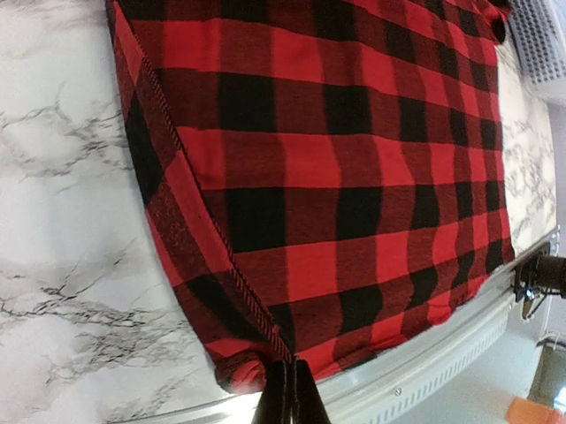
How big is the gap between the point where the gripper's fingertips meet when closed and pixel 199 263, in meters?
0.077

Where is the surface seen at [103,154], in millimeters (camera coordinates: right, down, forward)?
(-109, -38, 150)

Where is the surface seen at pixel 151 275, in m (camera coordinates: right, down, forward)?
(-0.083, 0.035, 0.167)

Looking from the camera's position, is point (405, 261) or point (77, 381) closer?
point (77, 381)

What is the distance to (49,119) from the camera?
0.433ft

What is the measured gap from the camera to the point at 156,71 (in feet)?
0.509

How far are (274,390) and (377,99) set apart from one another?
22.2 cm

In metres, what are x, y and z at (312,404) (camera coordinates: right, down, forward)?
(0.006, 0.047, 0.065)

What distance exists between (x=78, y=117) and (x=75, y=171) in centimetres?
3.3

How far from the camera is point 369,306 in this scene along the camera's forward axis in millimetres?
227

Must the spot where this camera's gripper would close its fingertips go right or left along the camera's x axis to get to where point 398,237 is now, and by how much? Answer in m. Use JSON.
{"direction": "right", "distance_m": 0.091}

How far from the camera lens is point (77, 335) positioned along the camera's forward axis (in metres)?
0.146

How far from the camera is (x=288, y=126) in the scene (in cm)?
19.4

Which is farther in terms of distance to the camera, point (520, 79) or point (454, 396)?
point (520, 79)

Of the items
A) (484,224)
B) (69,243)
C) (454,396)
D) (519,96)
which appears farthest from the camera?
(519,96)

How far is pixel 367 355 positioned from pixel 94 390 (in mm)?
214

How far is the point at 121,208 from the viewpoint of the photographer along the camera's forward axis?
157 millimetres

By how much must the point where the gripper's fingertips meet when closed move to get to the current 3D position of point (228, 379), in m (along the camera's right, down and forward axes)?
(-0.040, 0.053, 0.081)

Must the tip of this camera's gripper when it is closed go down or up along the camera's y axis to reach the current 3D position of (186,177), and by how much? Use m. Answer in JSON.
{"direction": "up", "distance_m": 0.072}

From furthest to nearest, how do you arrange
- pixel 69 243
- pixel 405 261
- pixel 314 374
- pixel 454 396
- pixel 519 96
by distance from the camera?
pixel 519 96
pixel 454 396
pixel 405 261
pixel 314 374
pixel 69 243

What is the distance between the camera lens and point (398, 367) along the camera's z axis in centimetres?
27.0

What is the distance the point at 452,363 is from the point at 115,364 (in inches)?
14.89

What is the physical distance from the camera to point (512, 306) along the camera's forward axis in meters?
0.391

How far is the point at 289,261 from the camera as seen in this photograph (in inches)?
7.79

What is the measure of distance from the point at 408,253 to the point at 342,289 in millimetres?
75

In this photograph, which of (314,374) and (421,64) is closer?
(314,374)

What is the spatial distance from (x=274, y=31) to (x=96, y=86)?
12.7cm
